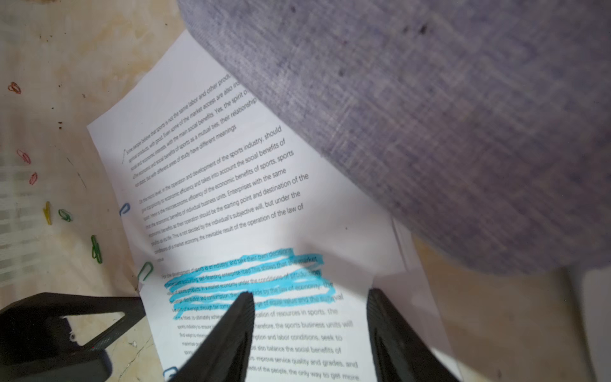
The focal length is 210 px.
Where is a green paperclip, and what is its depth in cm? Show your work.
Position in the image: (96, 253)
Endpoints: (92, 235), (98, 262)
Apparent size = √((98 − 92)² + (262 − 235)²) = 28 px
True size ≈ 2.7 cm
Depth = focal length × true size / apparent size = 210 × 2.7 / 28 = 20.2 cm
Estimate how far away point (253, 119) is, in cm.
11.7
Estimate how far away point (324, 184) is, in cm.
10.5
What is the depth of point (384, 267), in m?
0.098
